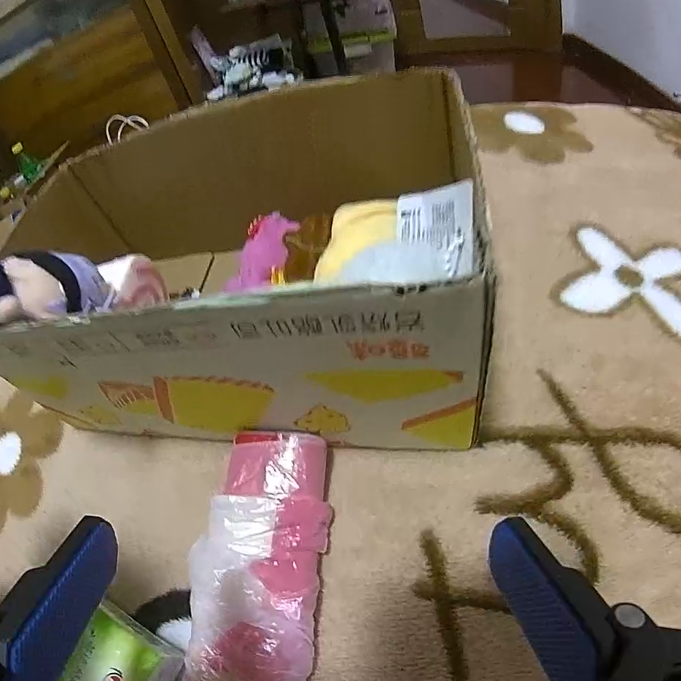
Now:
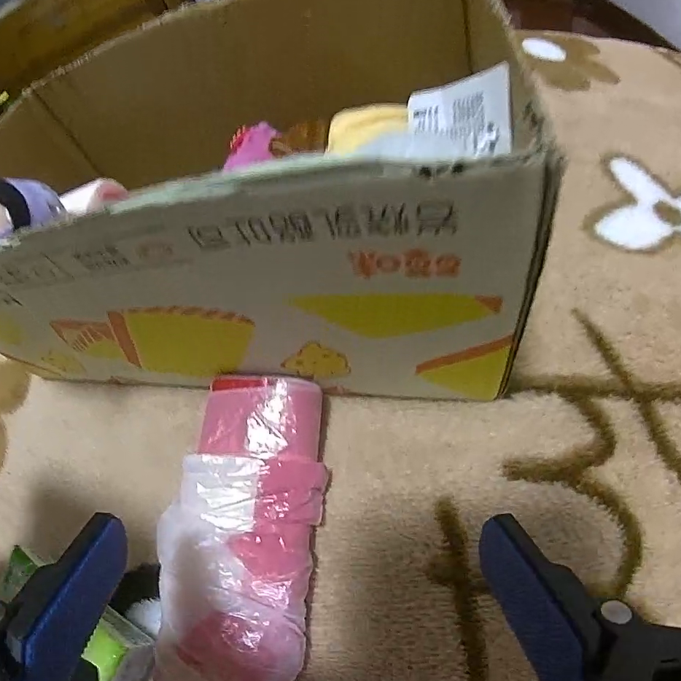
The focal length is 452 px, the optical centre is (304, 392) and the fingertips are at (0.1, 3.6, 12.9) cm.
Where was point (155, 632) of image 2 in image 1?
[185, 644]
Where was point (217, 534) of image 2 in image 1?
[242, 559]
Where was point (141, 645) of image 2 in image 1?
[172, 656]
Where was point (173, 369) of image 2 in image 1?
[201, 425]
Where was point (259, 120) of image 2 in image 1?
[272, 209]
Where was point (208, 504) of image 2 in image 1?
[234, 535]
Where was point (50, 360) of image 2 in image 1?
[88, 413]
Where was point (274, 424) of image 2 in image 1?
[288, 471]
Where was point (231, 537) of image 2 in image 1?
[254, 562]
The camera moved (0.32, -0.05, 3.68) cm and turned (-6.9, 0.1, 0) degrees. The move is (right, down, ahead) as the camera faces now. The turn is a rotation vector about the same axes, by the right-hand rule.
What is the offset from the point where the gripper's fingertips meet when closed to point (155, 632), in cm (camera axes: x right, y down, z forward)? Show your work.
Match in image 1: (185, 644)
Lens distortion: too large to triangulate
Depth by eye ≈ 15.4 cm
Right of the camera ≈ -5.9 cm
Down from the camera ≈ 9.5 cm
From the fingertips = (right, down, depth) - fingertips = (-5.9, 9.5, 15.4) - (0.1, 3.6, 12.9) = (-6.0, 5.9, 2.5) cm
Between the fingers? no
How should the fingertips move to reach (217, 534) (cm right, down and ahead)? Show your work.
Match in image 1: (242, 559)
Lens distortion: too large to triangulate
Depth by eye ≈ 14.3 cm
Right of the camera ≈ -2.9 cm
Down from the camera ≈ 4.7 cm
From the fingertips = (right, down, depth) - fingertips = (-2.9, 4.7, 14.3) - (0.1, 3.6, 12.9) = (-3.0, 1.1, 1.4) cm
Between the fingers? maybe
